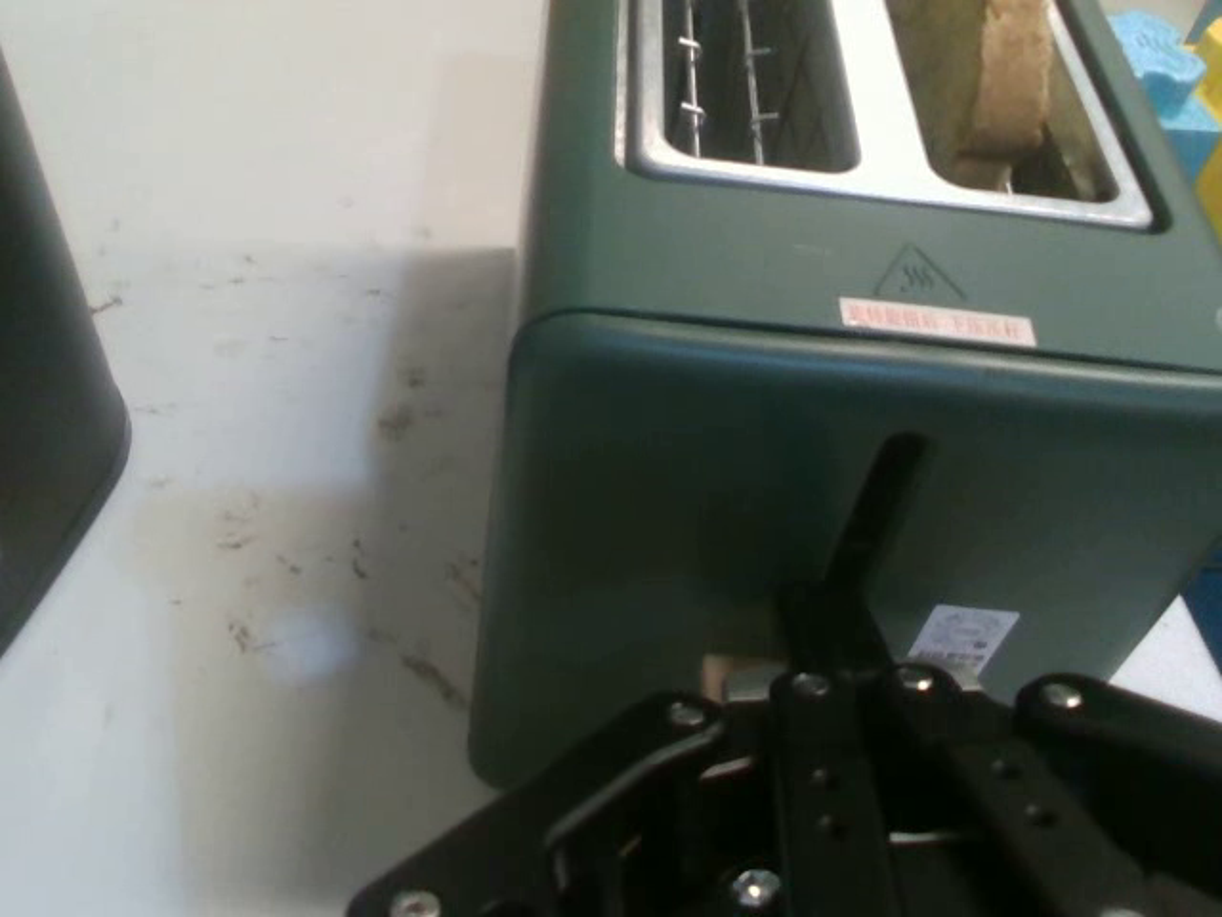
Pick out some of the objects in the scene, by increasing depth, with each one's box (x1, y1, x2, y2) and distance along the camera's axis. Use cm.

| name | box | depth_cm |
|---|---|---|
| green toaster | [470, 0, 1222, 783] | 17.6 |
| black object | [0, 61, 130, 651] | 29.5 |
| blue object | [1109, 11, 1222, 181] | 100.4 |

